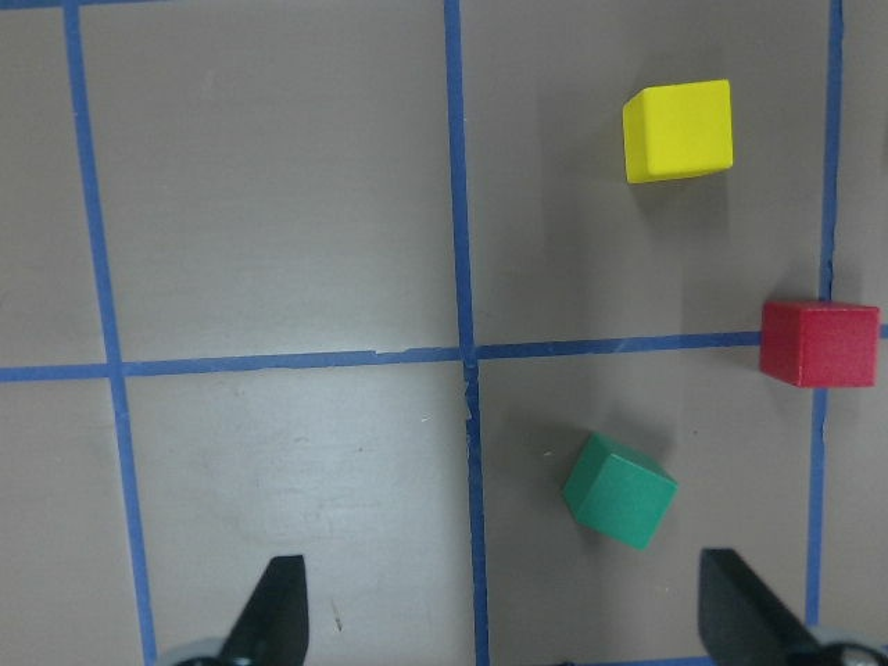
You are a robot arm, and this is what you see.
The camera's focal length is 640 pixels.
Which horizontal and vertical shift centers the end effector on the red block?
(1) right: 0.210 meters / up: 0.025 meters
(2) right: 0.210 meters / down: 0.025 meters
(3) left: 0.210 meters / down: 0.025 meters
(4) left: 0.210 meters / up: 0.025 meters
(1)

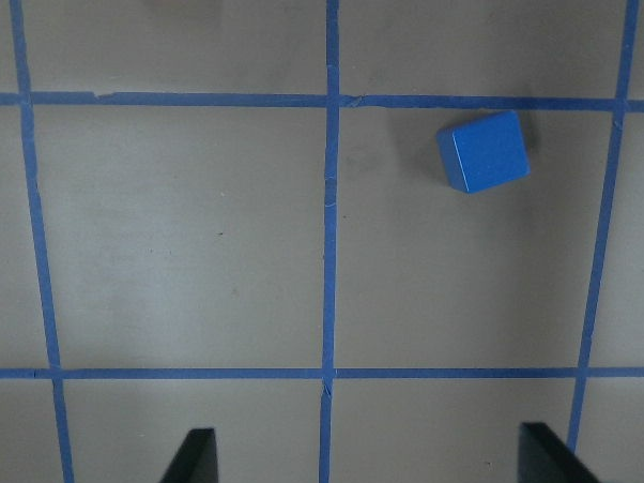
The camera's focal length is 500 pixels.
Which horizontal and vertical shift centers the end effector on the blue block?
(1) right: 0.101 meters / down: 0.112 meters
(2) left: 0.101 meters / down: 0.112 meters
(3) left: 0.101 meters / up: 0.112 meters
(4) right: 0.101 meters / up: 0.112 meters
(4)

